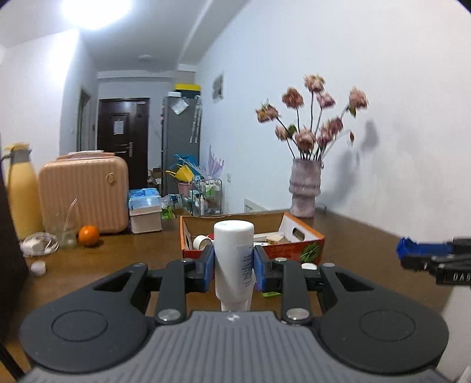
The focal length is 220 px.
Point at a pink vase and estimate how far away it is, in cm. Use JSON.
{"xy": [305, 181], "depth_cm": 83.8}
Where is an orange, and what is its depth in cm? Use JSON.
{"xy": [89, 234], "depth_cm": 50.0}
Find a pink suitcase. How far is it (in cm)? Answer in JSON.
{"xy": [95, 180], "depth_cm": 54.7}
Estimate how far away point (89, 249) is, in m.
0.498
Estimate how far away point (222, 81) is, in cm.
227.6
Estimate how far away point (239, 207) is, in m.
2.031
